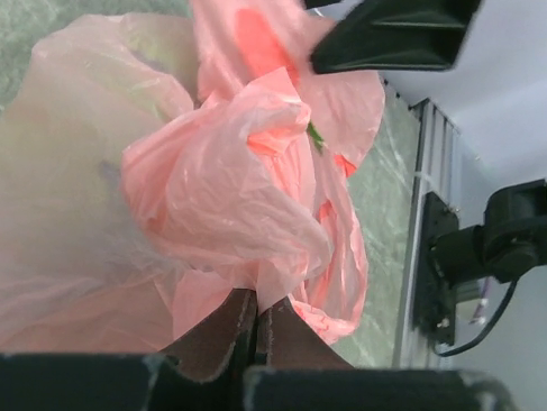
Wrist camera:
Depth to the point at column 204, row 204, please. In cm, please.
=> around 13 cm
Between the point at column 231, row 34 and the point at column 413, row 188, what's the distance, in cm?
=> around 42 cm
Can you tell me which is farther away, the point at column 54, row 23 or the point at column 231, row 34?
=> the point at column 54, row 23
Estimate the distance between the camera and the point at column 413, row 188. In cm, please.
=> around 59 cm
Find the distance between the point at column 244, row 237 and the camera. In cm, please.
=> around 13 cm
